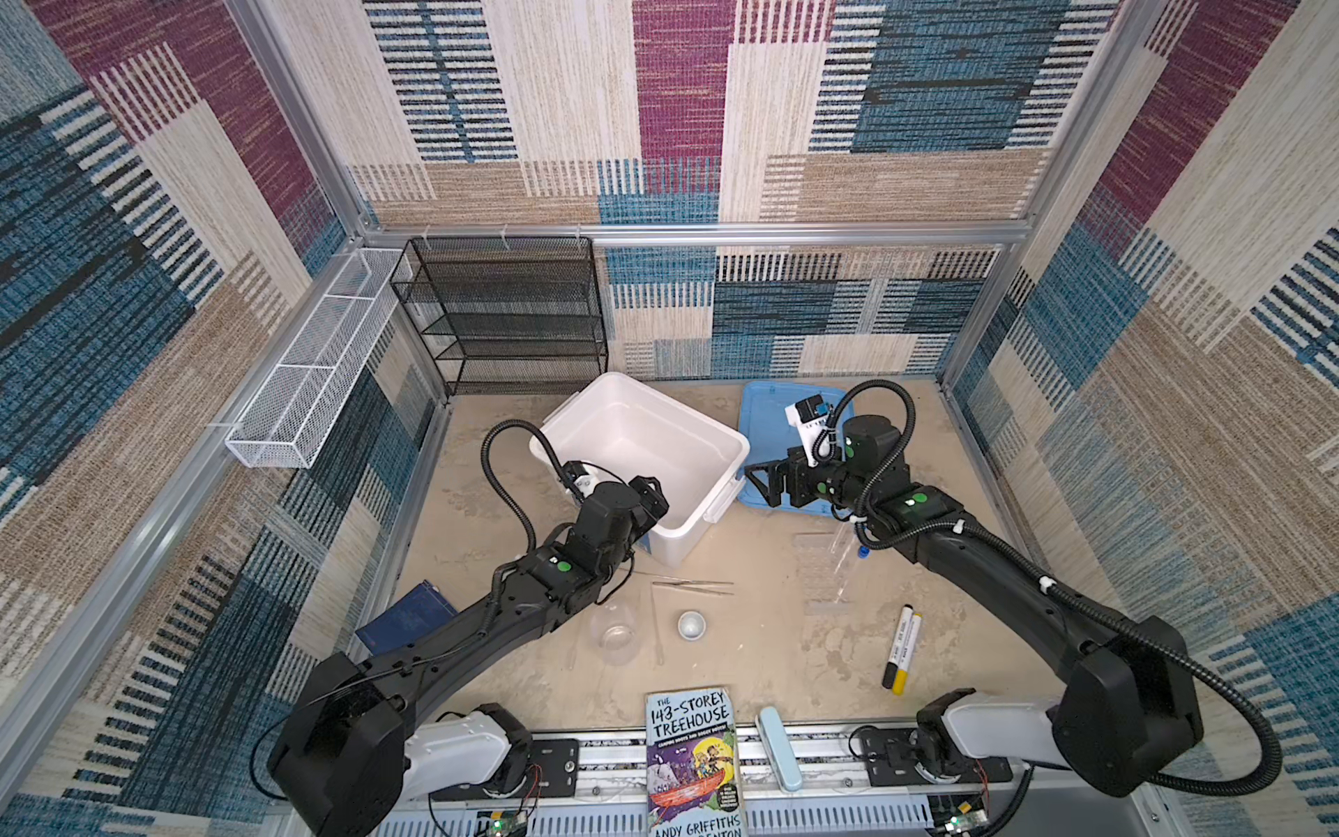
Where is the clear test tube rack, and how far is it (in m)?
(828, 584), 0.909 m
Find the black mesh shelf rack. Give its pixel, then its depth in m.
(476, 303), 1.106 m
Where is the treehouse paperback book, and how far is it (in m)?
(689, 723), 0.758 m
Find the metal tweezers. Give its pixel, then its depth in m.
(697, 585), 0.918 m
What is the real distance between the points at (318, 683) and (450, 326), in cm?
83.3
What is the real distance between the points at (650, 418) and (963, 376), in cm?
76.4
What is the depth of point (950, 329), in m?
1.188
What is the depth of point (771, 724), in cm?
74.1
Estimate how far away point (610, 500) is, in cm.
62.0
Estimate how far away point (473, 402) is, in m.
1.209
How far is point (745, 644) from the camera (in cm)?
85.8
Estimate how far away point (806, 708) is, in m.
0.794
